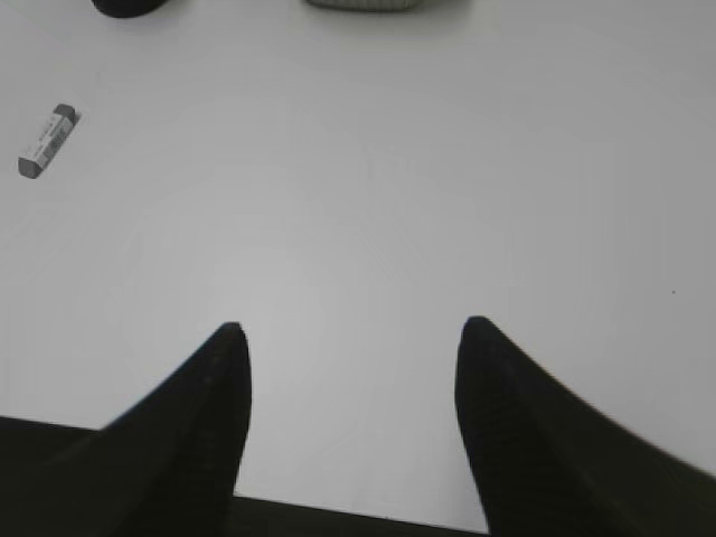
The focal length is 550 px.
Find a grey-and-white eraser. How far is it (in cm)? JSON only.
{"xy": [36, 157], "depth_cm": 41.9}
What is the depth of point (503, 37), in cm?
46.2
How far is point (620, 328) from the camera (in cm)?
35.0
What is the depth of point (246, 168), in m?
0.419
